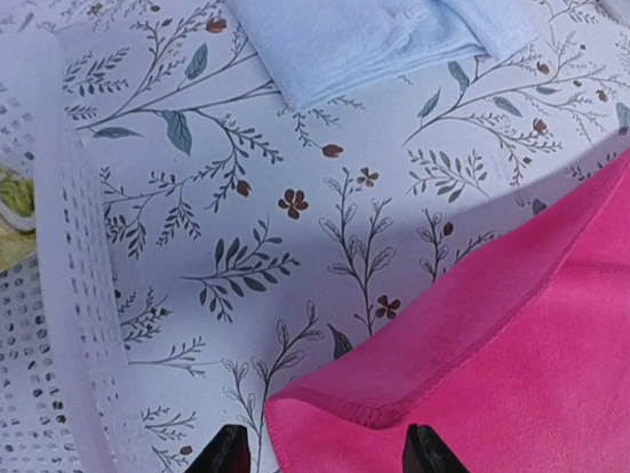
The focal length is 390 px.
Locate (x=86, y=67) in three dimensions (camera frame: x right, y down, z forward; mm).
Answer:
(-179, -132, 250)

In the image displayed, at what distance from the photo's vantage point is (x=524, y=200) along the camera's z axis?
0.22m

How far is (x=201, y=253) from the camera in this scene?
22.0 centimetres

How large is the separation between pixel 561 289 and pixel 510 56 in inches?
6.61

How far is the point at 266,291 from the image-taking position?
0.703ft

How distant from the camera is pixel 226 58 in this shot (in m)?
0.24

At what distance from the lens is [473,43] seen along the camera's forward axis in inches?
8.78

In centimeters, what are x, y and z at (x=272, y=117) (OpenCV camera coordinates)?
(-2.6, -7.4, 23.4)

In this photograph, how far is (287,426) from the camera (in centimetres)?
19.6

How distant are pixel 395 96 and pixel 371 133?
3.1cm

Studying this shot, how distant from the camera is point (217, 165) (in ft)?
0.75

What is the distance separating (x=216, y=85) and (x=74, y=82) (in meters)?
0.12

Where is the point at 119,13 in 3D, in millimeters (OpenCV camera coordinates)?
(-162, -185, 259)

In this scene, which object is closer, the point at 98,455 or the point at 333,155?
the point at 98,455

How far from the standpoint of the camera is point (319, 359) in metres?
0.21

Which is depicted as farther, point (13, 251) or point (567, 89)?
point (567, 89)

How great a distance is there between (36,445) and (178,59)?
28.9cm

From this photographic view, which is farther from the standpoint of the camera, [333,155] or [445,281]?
[333,155]

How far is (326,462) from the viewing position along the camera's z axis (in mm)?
190

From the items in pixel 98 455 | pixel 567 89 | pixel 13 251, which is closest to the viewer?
pixel 98 455

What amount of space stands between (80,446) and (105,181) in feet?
0.58

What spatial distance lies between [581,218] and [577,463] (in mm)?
157

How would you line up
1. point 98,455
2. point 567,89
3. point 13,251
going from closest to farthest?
point 98,455 → point 13,251 → point 567,89
